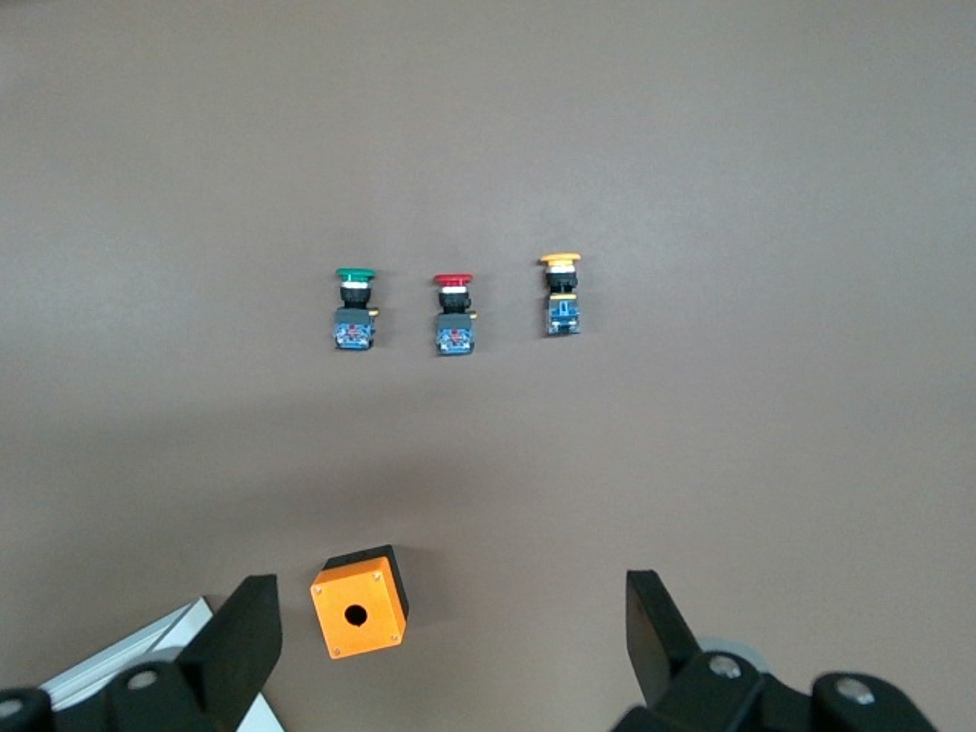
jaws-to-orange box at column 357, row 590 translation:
left: 11.3 centimeters, then down: 19.7 centimeters, then forward: 37.7 centimeters
